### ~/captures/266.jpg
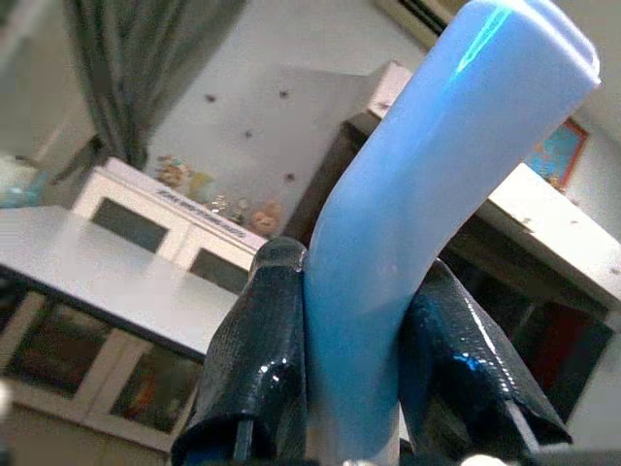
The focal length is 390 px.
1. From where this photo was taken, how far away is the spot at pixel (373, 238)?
approx. 63 millimetres
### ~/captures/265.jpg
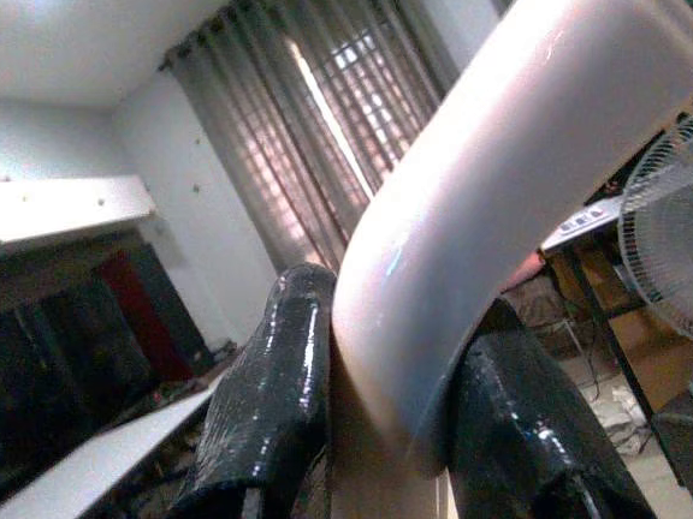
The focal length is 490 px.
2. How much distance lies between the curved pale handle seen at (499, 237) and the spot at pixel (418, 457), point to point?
approx. 34 millimetres
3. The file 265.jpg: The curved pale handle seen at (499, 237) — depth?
approx. 63 millimetres
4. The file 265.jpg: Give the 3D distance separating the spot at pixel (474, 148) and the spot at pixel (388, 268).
approx. 19 millimetres
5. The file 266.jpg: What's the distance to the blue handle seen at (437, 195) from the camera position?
approx. 62 millimetres
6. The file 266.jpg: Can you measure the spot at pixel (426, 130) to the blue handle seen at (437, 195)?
approx. 10 millimetres
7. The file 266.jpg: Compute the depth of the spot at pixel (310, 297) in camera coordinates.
approx. 70 millimetres
